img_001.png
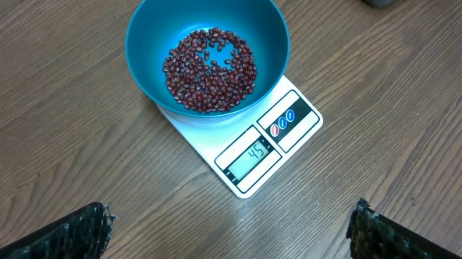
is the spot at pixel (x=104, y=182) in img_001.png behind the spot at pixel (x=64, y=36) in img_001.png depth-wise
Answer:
No
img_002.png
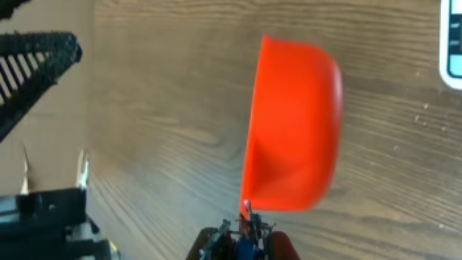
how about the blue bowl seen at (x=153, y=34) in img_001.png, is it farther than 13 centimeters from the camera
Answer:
Yes
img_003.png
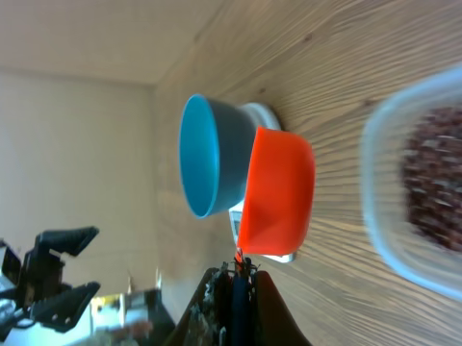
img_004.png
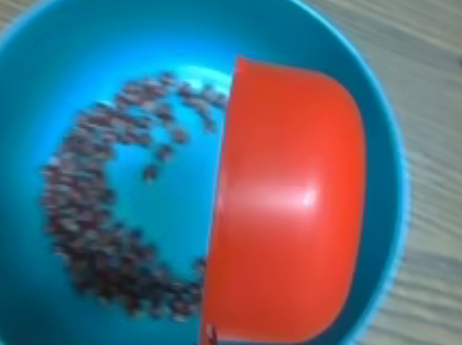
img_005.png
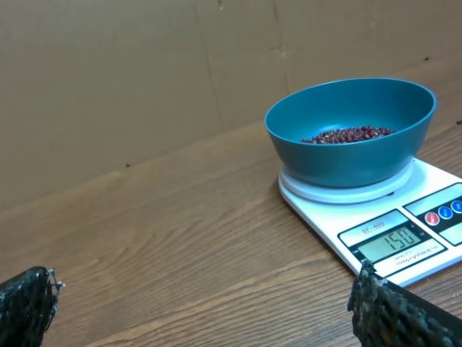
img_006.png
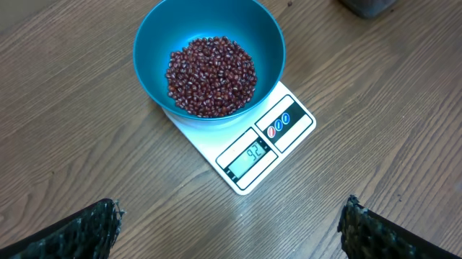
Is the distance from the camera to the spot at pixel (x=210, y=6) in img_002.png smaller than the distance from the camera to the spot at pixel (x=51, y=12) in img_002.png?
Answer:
Yes
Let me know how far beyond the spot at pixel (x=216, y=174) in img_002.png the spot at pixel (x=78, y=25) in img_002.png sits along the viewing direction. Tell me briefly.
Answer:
Around 29.9 centimeters, I think.
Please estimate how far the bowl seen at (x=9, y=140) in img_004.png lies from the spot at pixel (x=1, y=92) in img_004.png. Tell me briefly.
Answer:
Somewhere around 2.6 centimeters.
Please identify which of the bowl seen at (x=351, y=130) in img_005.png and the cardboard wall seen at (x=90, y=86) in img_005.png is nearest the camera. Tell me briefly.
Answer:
the bowl
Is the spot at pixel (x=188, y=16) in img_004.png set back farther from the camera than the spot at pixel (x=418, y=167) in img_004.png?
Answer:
No
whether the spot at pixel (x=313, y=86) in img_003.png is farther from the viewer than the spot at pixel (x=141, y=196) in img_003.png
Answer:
No
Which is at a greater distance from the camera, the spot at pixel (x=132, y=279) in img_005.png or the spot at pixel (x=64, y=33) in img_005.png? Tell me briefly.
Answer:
The spot at pixel (x=64, y=33) in img_005.png.
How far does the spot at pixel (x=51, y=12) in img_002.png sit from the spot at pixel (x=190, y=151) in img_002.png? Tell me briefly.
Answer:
approx 42.3 centimeters
